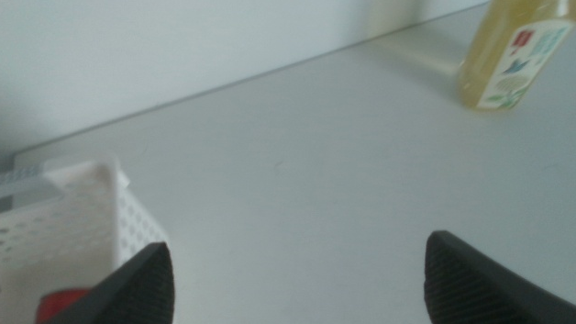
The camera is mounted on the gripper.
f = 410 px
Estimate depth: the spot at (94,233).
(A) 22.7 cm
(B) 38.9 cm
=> B
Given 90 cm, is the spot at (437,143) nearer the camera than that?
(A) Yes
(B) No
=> A
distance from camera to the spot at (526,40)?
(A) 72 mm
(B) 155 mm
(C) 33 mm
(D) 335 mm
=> D
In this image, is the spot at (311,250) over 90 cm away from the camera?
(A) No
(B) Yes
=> A
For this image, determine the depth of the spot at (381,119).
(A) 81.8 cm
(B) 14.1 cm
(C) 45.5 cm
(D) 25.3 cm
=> C
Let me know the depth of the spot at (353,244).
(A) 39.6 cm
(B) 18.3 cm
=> A
